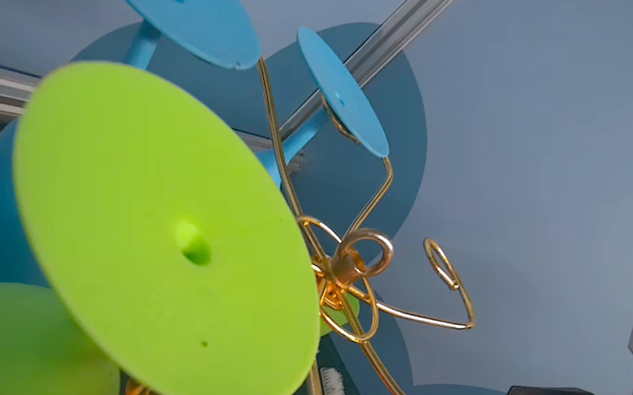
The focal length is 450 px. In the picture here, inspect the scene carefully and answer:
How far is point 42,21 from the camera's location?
0.450m

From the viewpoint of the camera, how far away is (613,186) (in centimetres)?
65.0

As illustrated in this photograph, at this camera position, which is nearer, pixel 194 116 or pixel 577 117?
pixel 194 116

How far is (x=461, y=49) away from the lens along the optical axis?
0.749 m

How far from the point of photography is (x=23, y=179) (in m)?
0.070

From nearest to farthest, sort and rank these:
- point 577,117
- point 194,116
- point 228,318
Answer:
point 228,318 → point 194,116 → point 577,117

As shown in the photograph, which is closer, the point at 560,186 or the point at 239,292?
the point at 239,292

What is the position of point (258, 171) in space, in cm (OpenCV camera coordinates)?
(-1.6, -0.5, 12.6)

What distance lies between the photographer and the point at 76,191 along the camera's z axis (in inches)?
3.04

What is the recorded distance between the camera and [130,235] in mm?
82

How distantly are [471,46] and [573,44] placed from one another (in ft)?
0.439

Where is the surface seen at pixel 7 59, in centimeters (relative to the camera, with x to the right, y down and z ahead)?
(-29.0, -11.4, 45.9)

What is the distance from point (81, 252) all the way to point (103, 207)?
0.035ft

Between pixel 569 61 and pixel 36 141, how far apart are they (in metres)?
0.736

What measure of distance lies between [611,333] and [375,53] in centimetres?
52.9

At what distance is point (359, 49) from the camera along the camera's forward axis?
2.603ft

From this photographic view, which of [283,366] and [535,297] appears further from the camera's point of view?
[535,297]

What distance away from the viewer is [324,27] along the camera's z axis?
69.3cm

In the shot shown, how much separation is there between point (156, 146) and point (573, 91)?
705mm

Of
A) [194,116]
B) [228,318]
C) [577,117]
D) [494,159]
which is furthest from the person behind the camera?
[494,159]

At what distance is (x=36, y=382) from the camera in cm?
12.2

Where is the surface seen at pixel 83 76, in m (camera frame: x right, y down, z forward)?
(-0.044, -0.020, 0.091)

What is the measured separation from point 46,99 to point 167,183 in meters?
0.024
